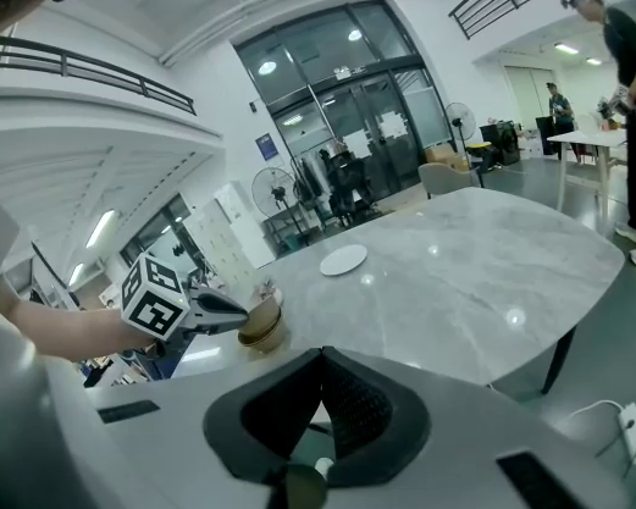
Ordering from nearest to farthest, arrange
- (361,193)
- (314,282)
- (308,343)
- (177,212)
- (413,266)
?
(308,343)
(413,266)
(314,282)
(361,193)
(177,212)

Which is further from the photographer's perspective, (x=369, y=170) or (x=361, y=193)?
(x=369, y=170)

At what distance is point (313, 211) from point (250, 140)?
1.818m

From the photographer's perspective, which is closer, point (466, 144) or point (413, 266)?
point (413, 266)

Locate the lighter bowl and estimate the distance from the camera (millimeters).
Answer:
(255, 313), 335 millimeters

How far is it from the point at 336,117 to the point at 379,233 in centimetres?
364.1

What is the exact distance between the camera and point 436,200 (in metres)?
0.634

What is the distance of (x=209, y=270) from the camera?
4154 millimetres

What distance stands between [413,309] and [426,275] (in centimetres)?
9.4

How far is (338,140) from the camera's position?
3.287 metres

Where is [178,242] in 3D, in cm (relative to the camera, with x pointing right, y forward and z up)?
(-345.6, 396.8, 31.6)

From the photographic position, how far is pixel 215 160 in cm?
313.7

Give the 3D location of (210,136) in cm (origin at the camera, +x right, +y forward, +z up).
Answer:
(-188.5, 266.5, 208.2)

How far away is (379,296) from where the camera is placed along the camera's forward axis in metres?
0.367

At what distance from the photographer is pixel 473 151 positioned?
101.40 inches

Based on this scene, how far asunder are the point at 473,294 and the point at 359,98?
4248 mm

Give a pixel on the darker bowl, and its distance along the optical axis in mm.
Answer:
[260, 341], 339 mm

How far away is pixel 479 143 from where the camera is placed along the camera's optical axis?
8.990ft

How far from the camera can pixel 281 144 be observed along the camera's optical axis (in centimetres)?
310.6
